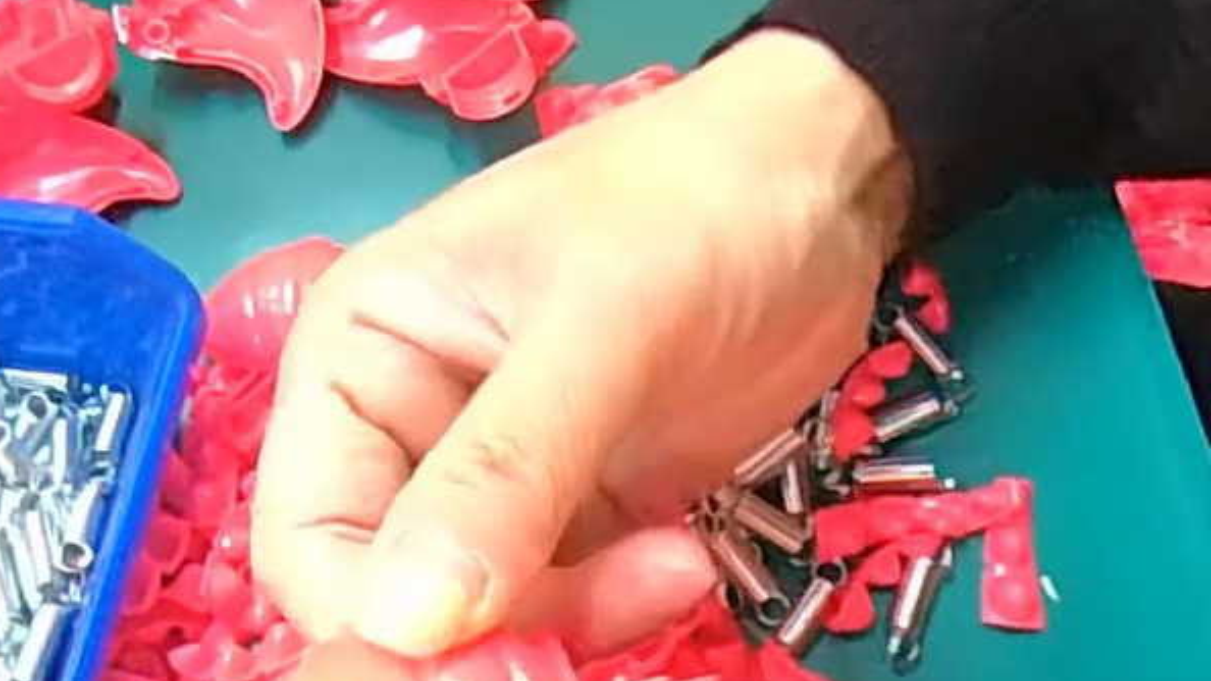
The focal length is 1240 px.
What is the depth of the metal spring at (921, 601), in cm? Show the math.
Edges: (943, 545), (899, 673)
Actual size ≈ 2.7 cm
Size in the image = sqrt((943 - 899)^2 + (673 - 545)^2) = 135 px
Depth = focal length * actual size / size in the image = 1240 * 2.7 / 135 = 24.8 cm
